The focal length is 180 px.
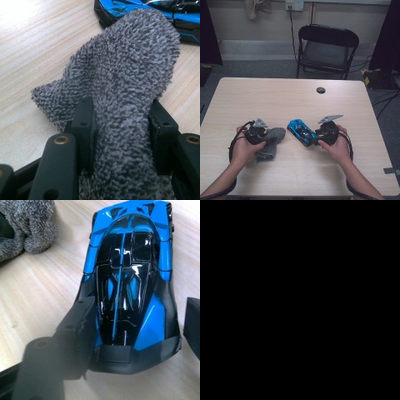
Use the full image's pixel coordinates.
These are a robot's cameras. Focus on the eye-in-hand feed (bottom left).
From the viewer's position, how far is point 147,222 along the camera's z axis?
0.108 metres

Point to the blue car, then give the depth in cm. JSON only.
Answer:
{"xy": [132, 278], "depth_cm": 9.1}

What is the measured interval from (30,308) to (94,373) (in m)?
0.081

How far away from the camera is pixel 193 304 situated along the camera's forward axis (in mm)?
80

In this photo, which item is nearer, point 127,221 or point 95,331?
point 95,331

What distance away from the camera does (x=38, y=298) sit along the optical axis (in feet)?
0.551

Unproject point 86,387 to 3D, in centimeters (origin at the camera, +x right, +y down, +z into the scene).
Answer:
(-0.8, 5.7, 12.1)

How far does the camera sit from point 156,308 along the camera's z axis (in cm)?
8.6

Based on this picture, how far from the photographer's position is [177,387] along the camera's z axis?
0.103 m

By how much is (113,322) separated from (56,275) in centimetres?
10.3

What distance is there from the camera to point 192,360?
0.349ft

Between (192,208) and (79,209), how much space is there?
120 mm

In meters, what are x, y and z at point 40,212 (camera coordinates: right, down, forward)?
(-0.050, -0.074, 0.161)

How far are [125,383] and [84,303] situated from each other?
6.2 cm

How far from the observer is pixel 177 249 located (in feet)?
0.475

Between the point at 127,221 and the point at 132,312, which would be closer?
the point at 132,312

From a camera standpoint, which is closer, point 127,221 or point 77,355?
point 77,355

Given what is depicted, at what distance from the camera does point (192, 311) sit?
3.14 inches
